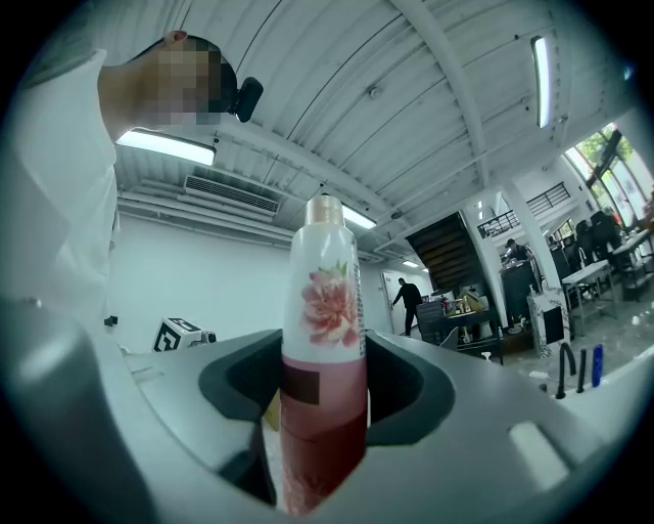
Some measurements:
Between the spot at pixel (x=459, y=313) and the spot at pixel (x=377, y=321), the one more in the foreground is the spot at pixel (x=459, y=313).
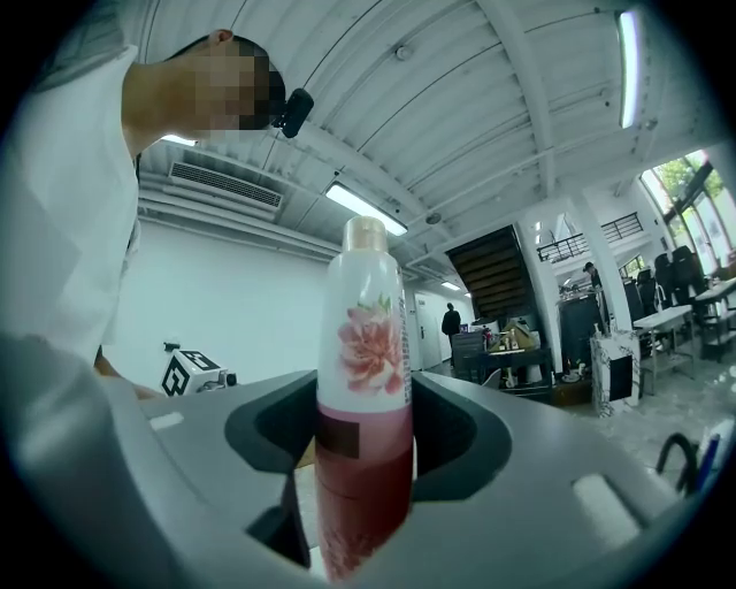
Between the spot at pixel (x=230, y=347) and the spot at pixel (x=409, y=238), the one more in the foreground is the spot at pixel (x=230, y=347).
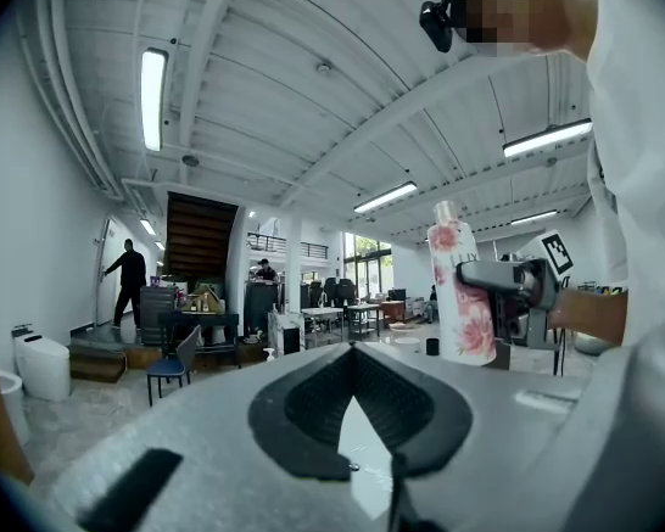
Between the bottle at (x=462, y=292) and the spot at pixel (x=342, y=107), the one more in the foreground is the bottle at (x=462, y=292).
